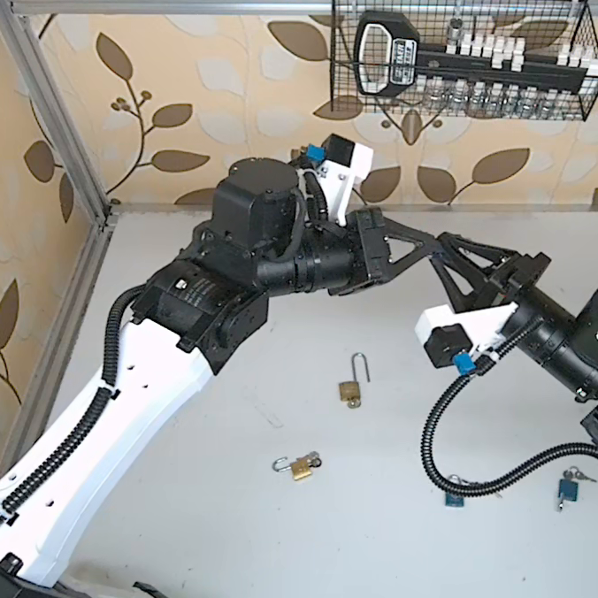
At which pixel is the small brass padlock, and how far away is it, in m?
(301, 467), 0.906 m
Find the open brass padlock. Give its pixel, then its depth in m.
(349, 392), 0.984 m
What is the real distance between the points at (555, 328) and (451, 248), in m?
0.126
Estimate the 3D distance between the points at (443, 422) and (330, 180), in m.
0.244
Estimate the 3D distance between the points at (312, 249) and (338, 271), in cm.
3.1
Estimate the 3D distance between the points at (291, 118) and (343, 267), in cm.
60.3
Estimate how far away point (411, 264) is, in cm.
62.6
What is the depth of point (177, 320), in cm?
49.2
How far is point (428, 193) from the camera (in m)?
1.248
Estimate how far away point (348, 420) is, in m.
0.968
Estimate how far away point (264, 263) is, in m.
0.550
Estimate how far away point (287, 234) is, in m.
0.534
